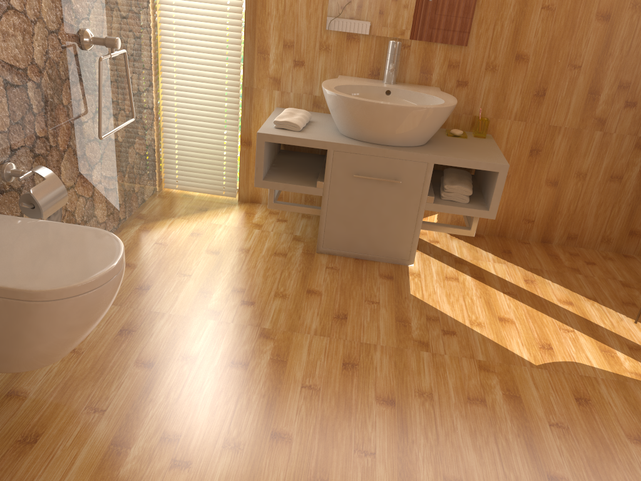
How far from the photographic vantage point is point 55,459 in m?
1.53

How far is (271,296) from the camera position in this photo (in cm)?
236

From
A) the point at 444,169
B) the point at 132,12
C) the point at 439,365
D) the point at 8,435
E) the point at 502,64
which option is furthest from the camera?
the point at 444,169

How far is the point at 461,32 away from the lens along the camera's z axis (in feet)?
8.82

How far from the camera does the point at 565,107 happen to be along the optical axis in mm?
2793

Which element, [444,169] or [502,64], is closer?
[502,64]

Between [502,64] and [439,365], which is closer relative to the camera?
[439,365]

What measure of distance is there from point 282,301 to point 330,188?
60cm

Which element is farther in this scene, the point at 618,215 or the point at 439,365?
the point at 618,215

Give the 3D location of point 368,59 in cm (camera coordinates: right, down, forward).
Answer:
(24, -91, 279)

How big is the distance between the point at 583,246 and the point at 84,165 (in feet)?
8.54

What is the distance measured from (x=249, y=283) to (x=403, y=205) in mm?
796

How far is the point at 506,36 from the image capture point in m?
2.68

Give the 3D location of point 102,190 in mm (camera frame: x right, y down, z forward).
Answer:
(-973, -225, 2483)

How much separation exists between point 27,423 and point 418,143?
6.17 ft

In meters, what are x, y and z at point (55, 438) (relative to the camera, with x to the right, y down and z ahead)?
(-0.76, 0.57, 1.59)

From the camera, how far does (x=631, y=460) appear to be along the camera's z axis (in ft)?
5.71

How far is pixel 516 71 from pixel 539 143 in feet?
1.31

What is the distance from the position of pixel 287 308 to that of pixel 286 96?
1.21m

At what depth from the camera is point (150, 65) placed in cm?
282

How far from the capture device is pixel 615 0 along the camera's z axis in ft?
8.41

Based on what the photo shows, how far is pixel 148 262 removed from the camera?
8.23 ft

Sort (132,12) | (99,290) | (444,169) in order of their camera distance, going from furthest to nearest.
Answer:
(444,169) → (132,12) → (99,290)
